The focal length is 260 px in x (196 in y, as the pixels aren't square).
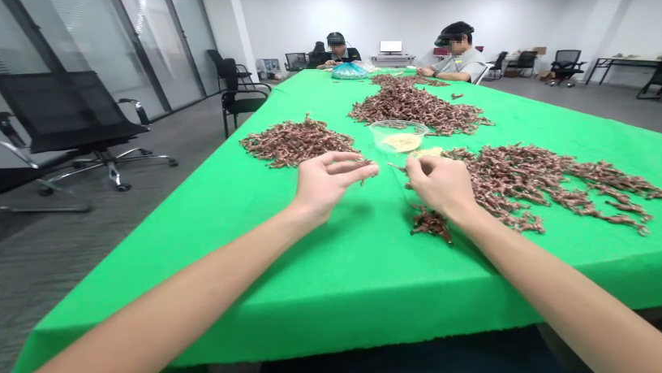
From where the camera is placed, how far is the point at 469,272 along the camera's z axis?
0.976 feet

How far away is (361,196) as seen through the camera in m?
0.447

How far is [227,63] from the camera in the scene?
2.109 m

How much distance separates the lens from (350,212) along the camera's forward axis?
1.340ft

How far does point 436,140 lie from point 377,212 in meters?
0.366

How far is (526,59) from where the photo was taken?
6.080 meters

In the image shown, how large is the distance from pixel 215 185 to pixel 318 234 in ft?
0.817

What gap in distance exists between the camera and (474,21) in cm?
526.1

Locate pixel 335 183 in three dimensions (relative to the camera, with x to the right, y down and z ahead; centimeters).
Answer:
(0.7, -0.7, 33.0)

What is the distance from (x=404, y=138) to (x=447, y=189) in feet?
1.103

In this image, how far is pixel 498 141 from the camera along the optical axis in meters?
0.586

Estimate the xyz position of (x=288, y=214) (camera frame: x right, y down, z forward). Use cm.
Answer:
(-4.5, 3.8, 31.3)

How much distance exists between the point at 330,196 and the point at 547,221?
317 mm

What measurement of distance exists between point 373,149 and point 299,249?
1.173 feet

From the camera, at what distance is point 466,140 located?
0.608 meters

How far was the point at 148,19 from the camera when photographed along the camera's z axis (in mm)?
5114

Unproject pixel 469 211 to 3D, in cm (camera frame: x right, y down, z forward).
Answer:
(16.4, 3.9, 30.1)
